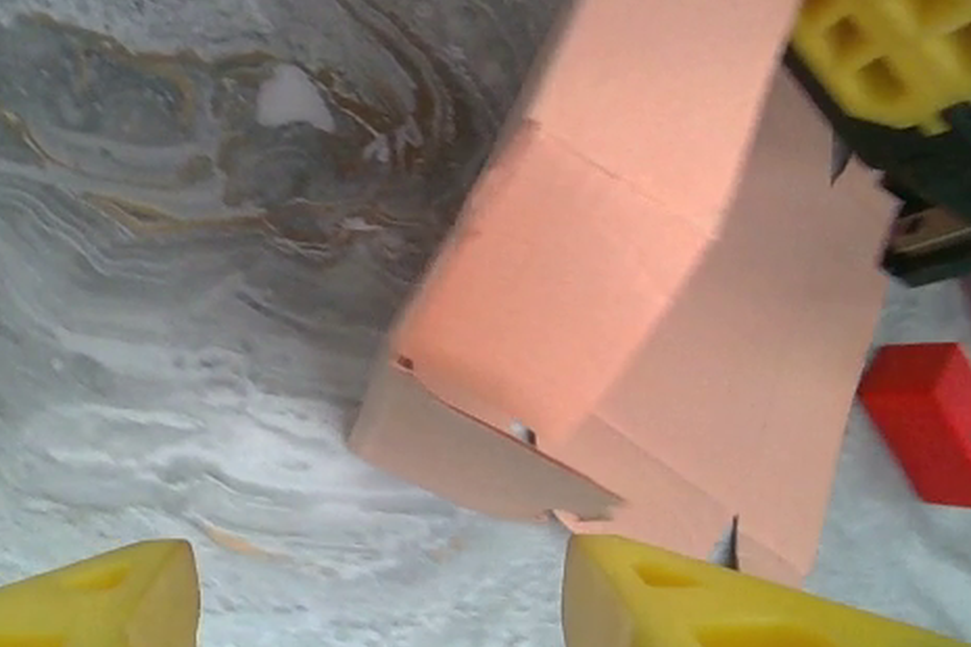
| fingers to the paper box @ (669, 234) forward along the gripper's axis (m) | 0.060 |
| lateral gap from the gripper to the paper box @ (669, 234) (m; use signs: + is right) | 0.050 |
| tool-frame up/down offset to the paper box @ (669, 234) (m; positive means up) | 0.018 |
